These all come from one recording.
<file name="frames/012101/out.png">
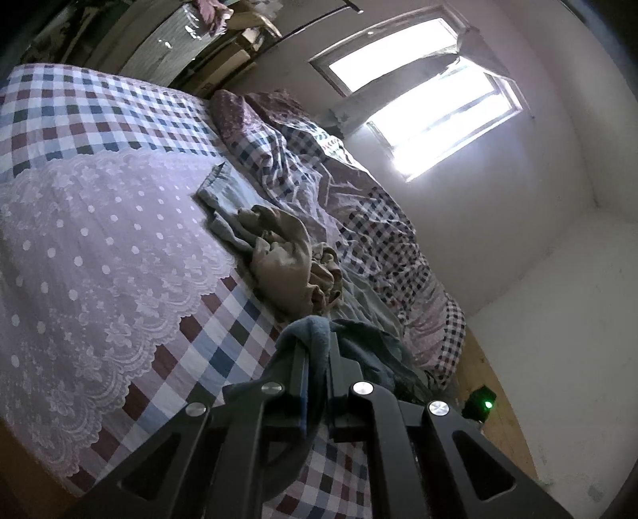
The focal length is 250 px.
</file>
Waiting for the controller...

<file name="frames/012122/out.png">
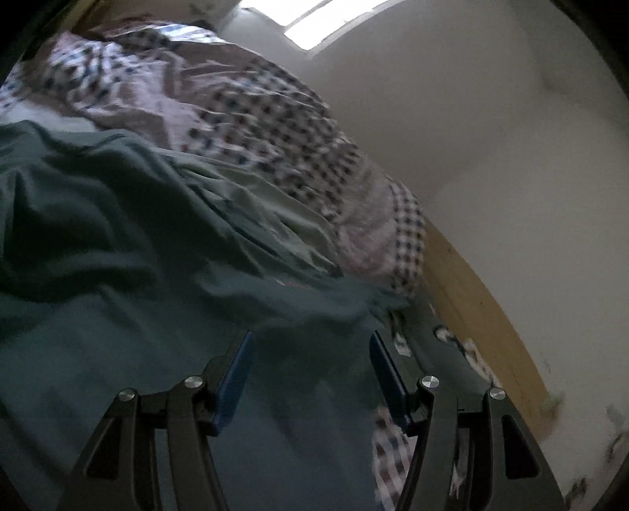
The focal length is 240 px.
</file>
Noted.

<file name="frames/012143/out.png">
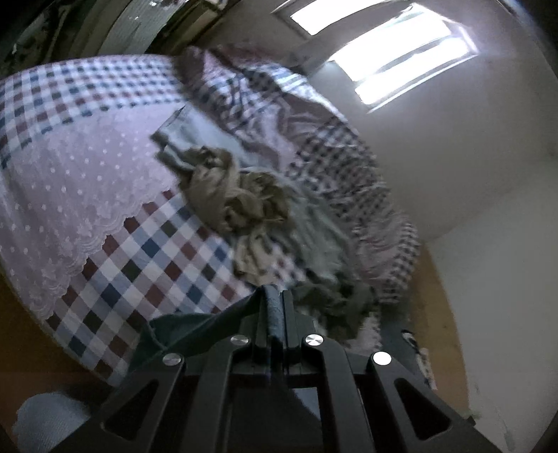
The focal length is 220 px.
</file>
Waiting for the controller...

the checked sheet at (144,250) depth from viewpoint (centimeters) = 28
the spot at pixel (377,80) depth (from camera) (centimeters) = 114
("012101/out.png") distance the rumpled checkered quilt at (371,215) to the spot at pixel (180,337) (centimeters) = 89
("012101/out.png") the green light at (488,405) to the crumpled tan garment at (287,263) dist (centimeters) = 38
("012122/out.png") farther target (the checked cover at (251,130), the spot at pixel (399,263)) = spot at pixel (399,263)
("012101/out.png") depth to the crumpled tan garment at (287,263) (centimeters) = 36
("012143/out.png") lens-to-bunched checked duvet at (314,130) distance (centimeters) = 90
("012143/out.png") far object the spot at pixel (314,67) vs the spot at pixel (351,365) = spot at pixel (314,67)
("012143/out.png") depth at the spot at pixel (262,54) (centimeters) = 91
